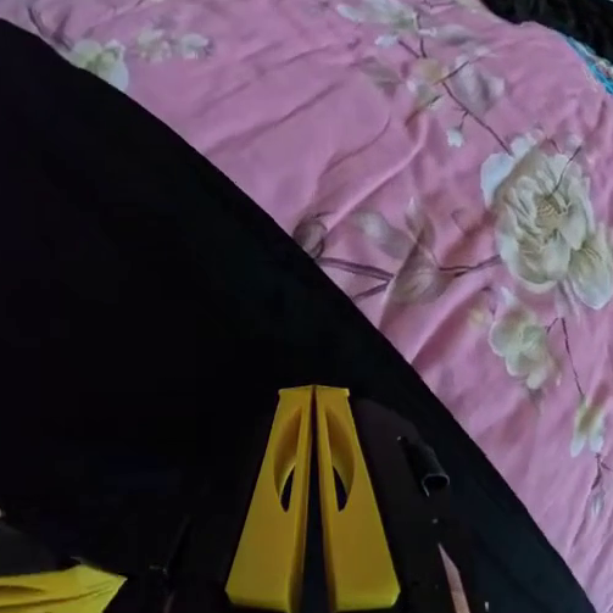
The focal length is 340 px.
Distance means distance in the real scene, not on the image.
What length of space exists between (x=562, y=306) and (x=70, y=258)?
36.3cm

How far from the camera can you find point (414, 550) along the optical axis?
5.5 cm

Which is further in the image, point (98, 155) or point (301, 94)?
point (301, 94)

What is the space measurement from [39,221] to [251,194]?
13.6 centimetres

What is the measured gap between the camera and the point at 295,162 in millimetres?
240

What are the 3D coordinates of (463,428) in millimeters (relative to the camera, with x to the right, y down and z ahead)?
(106, 77, 203)

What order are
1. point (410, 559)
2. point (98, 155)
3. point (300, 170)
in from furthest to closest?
point (300, 170)
point (98, 155)
point (410, 559)

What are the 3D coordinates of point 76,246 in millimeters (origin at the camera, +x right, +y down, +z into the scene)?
(-133, -41, 176)

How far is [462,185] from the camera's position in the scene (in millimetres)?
272

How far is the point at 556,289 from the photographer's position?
25.2 cm

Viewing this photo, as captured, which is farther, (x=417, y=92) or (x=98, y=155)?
(x=417, y=92)

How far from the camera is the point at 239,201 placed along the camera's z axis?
19.9cm

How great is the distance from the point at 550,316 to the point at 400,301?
0.458 ft

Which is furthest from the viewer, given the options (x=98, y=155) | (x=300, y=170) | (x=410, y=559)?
(x=300, y=170)

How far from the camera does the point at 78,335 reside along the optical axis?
0.167 m

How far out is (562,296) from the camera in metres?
0.251

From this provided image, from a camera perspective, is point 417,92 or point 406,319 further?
point 417,92

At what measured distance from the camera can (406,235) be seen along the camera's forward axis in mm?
240

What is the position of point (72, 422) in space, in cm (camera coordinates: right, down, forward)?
(-13.2, 5.7, 15.7)

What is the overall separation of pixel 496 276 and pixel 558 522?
0.210m

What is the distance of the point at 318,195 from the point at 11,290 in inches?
8.06

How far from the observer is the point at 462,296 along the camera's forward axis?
9.06 inches

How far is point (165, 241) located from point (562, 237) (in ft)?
1.086
